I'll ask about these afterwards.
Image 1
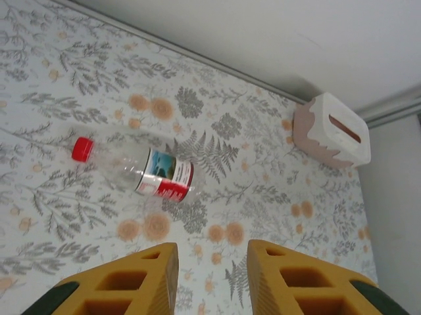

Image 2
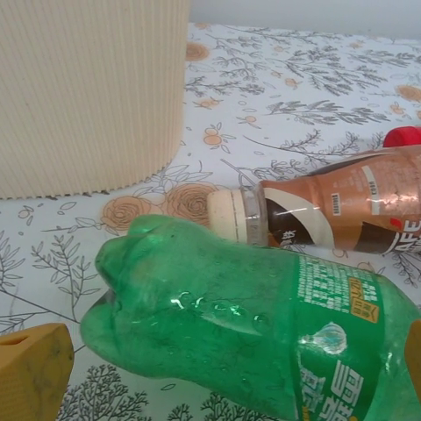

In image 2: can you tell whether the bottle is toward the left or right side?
right
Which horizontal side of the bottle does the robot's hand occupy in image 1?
right
